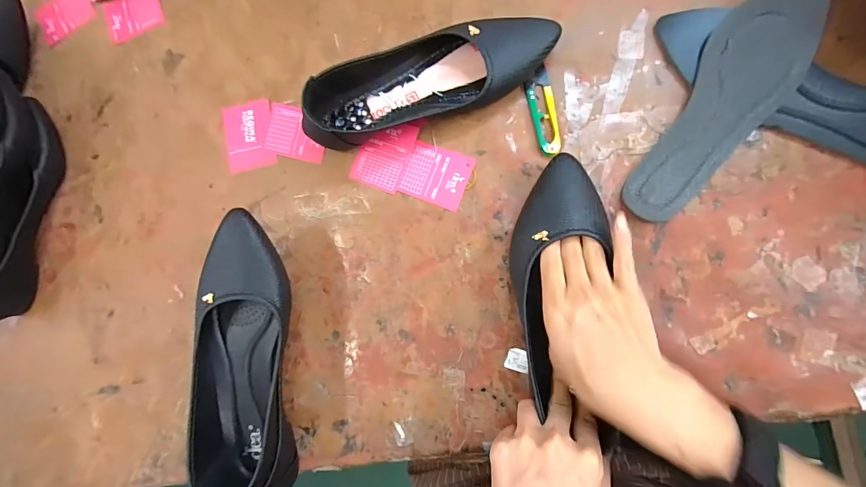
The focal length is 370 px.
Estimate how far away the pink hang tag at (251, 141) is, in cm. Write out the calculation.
Edges: (244, 103), (252, 169)
Real size across the view ≈ 7.4 cm
Size in pixels = √((252 − 244)² + (169 − 103)²) = 66 px
Distance from the camera = focal length × real size / size in pixels = 370 × 7.4 / 66 = 41.5 cm
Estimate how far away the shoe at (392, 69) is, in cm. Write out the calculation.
Edges: (302, 119), (560, 36)
Real size across the view ≈ 25.6 cm
Size in pixels = √((560 − 302)² + (119 − 36)²) = 271 px
Distance from the camera = focal length × real size / size in pixels = 370 × 25.6 / 271 = 35.0 cm
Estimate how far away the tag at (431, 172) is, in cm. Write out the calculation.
Edges: (405, 164), (466, 186)
Real size across the view ≈ 6.6 cm
Size in pixels = √((466 − 405)² + (186 − 164)²) = 65 px
Distance from the camera = focal length × real size / size in pixels = 370 × 6.6 / 65 = 37.6 cm
